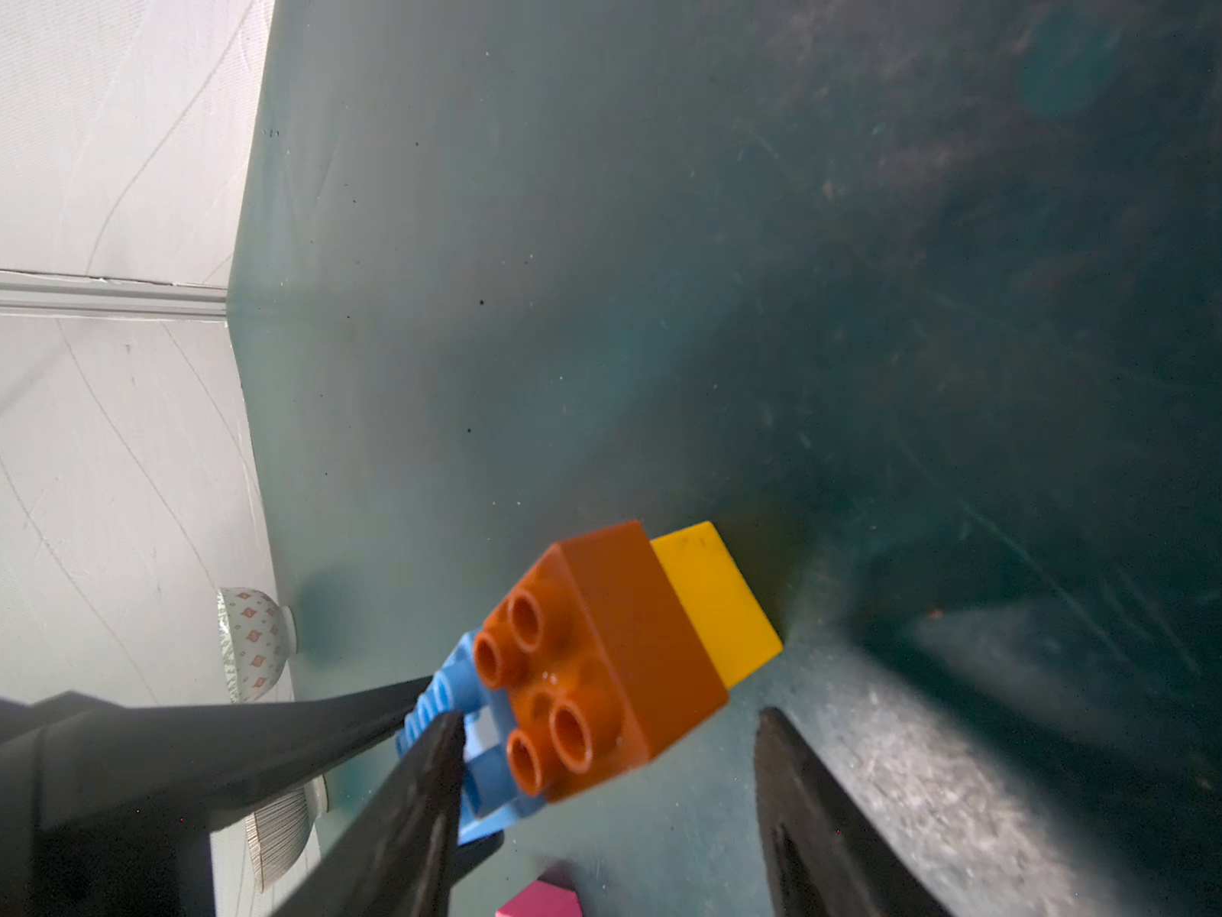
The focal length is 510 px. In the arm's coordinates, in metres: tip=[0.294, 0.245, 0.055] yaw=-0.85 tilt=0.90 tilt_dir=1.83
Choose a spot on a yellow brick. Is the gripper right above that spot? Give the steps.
Yellow brick: at (716, 604)
Going straight down, the gripper lands at: (595, 745)
Offset right in the picture: about 0.002 m
Offset up in the picture: about 0.017 m
Picture right, in the arm's axes = (cos(yaw), sin(yaw)) = (cos(-0.85), sin(-0.85)) = (0.660, -0.751)
Picture up, in the arm's axes = (-sin(yaw), cos(yaw)) = (0.751, 0.660)
Move = offset right * picture right + offset up * picture up = 0.002 * (0.660, -0.751) + 0.017 * (0.751, 0.660) = (0.014, 0.010) m
Goal = tip + move = (0.294, 0.245) + (0.014, 0.010) = (0.308, 0.255) m
Distance to move = sqrt(0.014^2 + 0.010^2) = 0.017 m
Lined up (within 0.02 m)? 0.017 < 0.02, so yes
